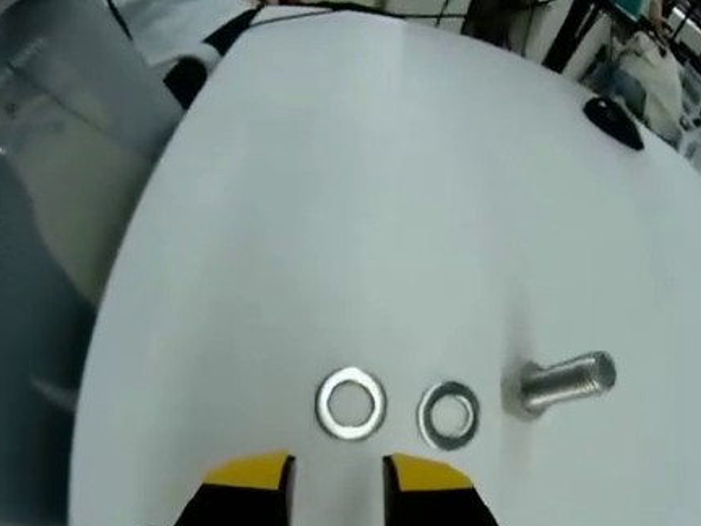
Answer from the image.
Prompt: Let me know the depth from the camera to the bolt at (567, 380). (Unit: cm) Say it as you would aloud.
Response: Twelve centimetres

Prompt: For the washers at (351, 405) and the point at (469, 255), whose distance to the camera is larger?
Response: The point at (469, 255)

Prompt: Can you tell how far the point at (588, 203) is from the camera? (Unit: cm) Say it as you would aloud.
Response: Twenty-five centimetres

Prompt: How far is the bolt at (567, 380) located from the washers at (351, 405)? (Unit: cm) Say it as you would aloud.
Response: Ten centimetres

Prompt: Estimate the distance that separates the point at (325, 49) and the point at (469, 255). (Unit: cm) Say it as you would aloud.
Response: Twenty-five centimetres

